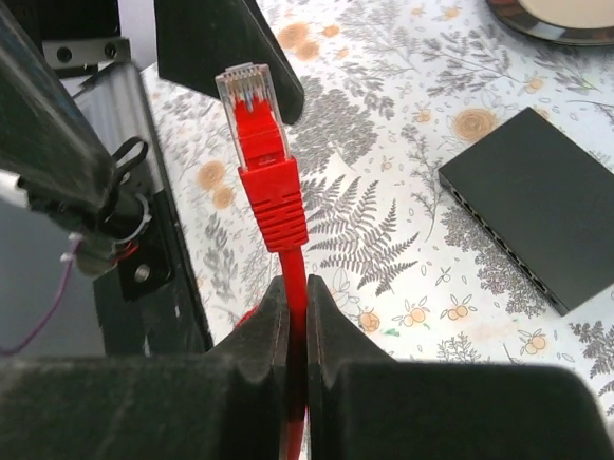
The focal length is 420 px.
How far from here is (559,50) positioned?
0.411 m

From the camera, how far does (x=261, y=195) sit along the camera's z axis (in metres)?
0.100

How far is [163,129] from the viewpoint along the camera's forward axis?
575 mm

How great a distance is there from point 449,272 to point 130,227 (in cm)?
36.1

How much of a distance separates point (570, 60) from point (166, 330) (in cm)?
49.8

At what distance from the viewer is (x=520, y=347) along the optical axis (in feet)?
1.079

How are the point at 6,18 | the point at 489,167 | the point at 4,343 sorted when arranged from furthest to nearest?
the point at 4,343 > the point at 489,167 > the point at 6,18

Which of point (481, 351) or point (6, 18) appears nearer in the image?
point (6, 18)

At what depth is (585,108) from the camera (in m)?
0.381

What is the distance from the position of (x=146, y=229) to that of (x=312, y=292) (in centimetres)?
43.7

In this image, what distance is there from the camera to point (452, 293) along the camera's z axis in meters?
0.362

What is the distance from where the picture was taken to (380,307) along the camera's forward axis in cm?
37.9

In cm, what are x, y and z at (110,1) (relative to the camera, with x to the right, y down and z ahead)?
(-8.2, -9.5, 17.0)

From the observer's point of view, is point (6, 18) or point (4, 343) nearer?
point (6, 18)

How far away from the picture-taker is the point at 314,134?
47.9 centimetres

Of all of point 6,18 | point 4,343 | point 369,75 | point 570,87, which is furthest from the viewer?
point 4,343

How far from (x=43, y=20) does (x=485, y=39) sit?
1.428ft

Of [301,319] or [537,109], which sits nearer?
[301,319]

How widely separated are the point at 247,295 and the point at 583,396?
411 mm

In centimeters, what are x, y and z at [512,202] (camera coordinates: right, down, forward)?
(17.2, -2.3, 34.7)

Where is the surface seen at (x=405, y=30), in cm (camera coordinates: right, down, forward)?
(11.6, -23.7, 49.0)

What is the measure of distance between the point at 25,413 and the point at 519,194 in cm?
37.6

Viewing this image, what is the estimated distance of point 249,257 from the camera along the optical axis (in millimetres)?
447
